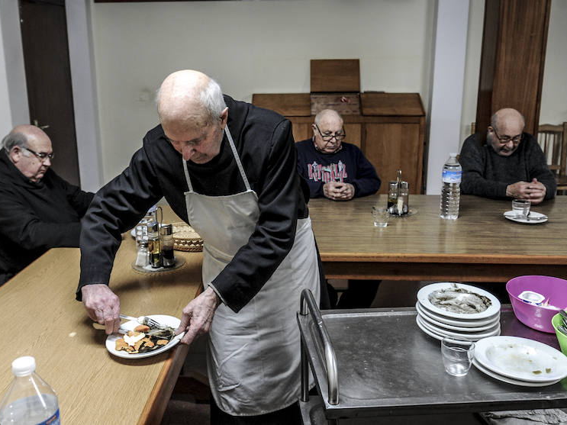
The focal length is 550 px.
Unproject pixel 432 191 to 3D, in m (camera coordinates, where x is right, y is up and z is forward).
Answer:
(1.55, 0.22, 5.76)

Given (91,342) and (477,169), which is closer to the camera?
(91,342)

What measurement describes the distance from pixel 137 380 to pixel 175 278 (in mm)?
729

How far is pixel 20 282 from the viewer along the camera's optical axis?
2.01m

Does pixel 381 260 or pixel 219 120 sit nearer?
pixel 219 120

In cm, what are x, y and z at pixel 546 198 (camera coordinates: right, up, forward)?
(160, 9, 338)

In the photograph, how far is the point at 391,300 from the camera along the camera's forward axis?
11.9 feet

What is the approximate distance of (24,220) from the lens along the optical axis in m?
2.51

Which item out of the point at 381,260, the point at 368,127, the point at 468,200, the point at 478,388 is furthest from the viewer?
the point at 368,127

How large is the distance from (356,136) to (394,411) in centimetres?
439

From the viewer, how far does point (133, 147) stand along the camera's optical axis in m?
6.06

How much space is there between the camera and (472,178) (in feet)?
11.4

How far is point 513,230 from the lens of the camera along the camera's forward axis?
9.04ft

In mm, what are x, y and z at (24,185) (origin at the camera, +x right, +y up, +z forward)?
(-1279, 135, 2697)

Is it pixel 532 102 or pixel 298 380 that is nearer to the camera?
pixel 298 380

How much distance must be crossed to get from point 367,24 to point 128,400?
5091 mm

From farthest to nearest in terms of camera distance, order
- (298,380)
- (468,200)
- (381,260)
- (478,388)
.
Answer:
(468,200) → (381,260) → (298,380) → (478,388)

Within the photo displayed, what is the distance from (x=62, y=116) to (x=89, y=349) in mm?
4504

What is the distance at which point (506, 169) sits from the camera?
11.9 feet

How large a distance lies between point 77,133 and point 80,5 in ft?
4.20

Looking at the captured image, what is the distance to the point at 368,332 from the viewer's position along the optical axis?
1533mm

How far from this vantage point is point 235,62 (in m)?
5.77

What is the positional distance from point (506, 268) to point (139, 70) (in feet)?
15.0
